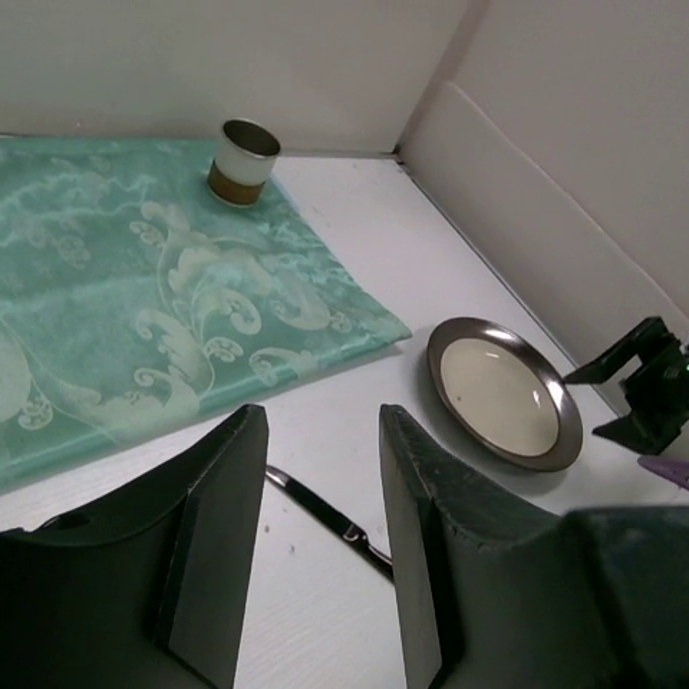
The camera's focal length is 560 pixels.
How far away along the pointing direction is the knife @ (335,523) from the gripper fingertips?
Around 112 mm.
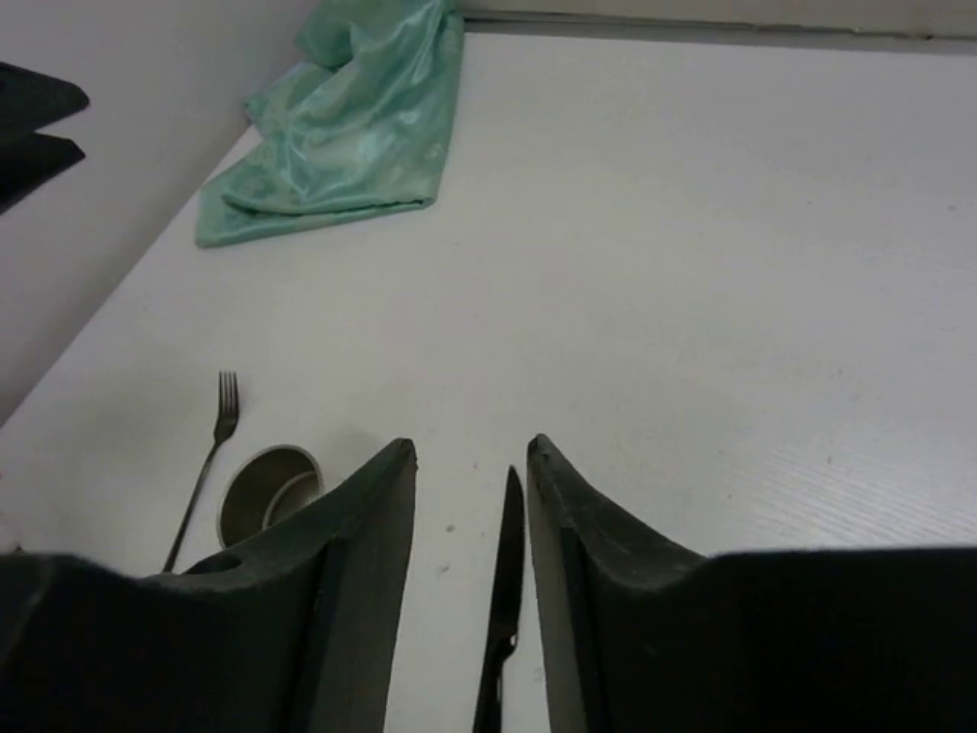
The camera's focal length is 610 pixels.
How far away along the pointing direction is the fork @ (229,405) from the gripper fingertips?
Around 239 mm.
